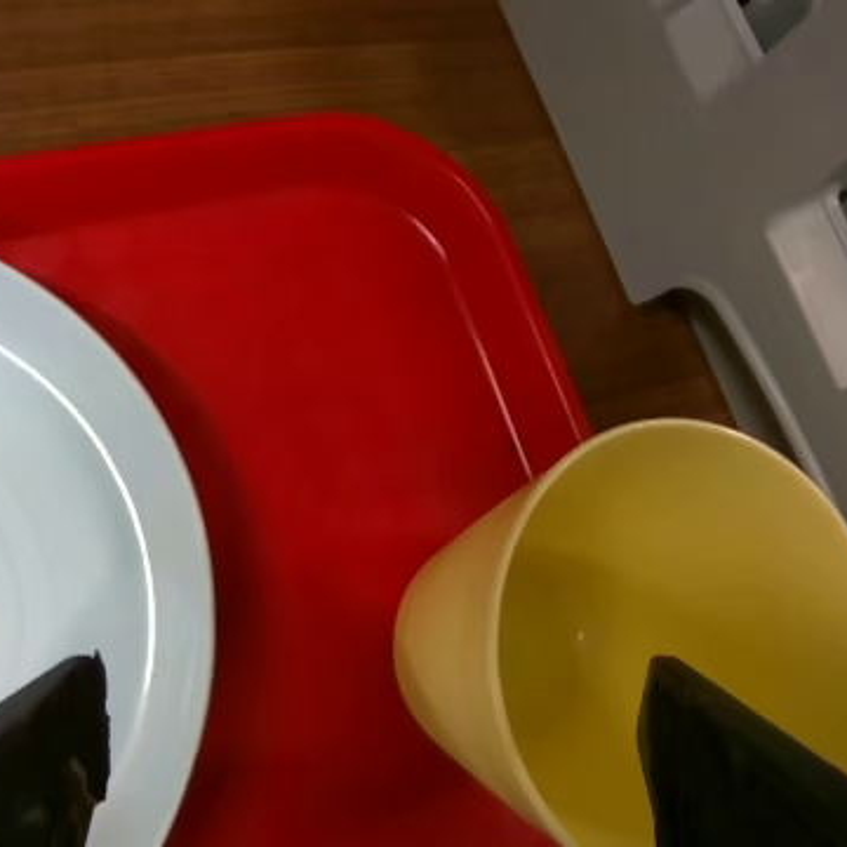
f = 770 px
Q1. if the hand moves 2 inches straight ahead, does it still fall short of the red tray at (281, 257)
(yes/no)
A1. Yes

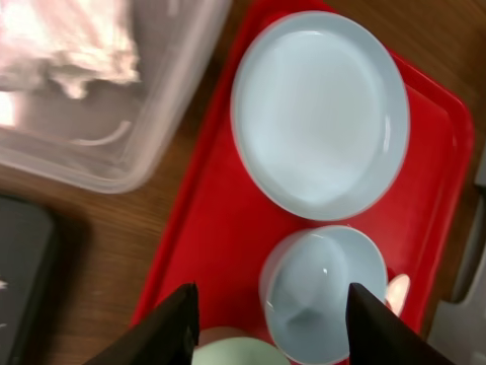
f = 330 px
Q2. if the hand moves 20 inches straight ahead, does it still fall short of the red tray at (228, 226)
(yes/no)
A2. No

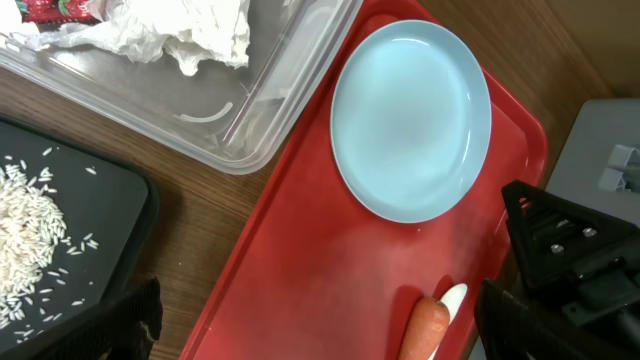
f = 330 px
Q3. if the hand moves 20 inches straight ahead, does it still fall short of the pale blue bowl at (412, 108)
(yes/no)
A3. No

